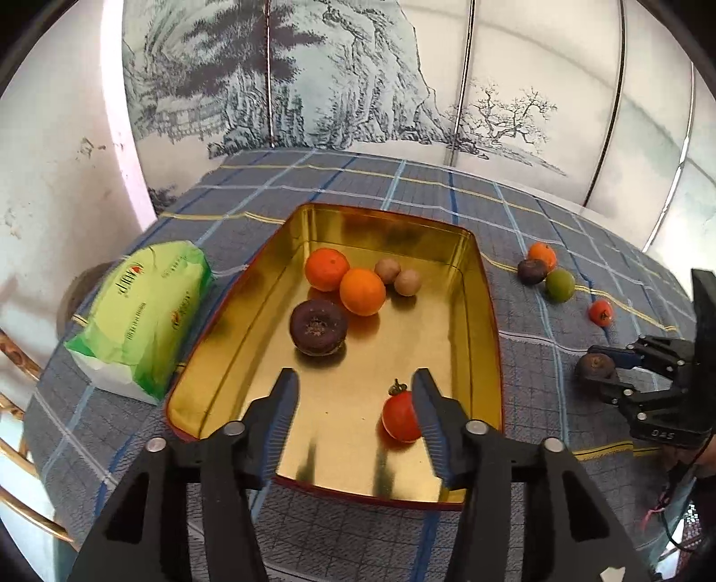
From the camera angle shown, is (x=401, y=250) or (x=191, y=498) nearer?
(x=191, y=498)

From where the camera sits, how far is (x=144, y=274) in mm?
164

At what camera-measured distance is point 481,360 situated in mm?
175

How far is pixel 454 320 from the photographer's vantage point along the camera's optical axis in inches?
9.18

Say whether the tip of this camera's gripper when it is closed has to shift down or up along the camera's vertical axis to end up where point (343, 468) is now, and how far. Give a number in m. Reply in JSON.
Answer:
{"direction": "down", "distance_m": 0.064}

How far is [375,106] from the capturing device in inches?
22.22

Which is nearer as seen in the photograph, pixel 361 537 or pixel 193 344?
pixel 361 537

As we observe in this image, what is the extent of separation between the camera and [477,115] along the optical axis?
1.814 ft

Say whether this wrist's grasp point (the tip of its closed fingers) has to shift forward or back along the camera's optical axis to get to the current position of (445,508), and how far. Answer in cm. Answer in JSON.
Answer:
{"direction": "back", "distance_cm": 3.5}

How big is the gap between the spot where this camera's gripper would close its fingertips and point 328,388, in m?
0.061

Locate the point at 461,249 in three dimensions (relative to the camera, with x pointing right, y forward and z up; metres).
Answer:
(0.107, 0.263, 0.056)

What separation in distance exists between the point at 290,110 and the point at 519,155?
0.638m

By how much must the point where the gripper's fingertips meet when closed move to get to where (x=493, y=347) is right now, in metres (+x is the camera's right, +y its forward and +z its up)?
(0.087, 0.028, 0.007)

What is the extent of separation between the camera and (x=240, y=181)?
1.437ft

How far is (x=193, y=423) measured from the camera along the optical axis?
0.138 meters

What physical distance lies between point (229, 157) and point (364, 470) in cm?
69.6

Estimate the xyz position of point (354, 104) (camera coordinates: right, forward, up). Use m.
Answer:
(-0.005, 0.562, 0.503)

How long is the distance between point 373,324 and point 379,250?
0.328 feet

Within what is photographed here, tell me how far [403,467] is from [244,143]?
0.804 meters

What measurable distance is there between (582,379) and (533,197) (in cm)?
49.0

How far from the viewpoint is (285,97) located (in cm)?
53.8

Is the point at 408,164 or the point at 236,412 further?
the point at 408,164

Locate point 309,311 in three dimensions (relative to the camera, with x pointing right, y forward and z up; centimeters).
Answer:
(-3.2, 18.9, -0.5)

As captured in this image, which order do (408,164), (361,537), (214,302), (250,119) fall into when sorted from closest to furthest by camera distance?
(361,537) → (214,302) → (408,164) → (250,119)

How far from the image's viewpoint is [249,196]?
1.274 feet

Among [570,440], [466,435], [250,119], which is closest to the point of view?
[466,435]

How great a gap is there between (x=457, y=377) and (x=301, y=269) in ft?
0.576
